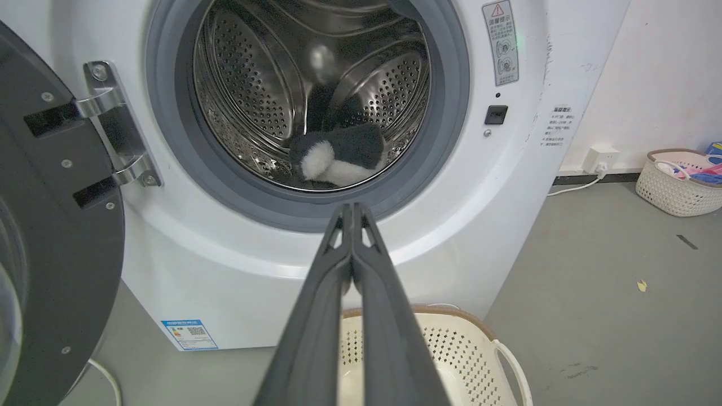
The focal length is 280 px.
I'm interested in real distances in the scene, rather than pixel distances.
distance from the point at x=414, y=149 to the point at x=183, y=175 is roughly 292 millimetres
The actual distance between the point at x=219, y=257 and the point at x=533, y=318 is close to 668 millimetres.
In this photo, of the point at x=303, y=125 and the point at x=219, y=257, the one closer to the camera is the point at x=219, y=257.
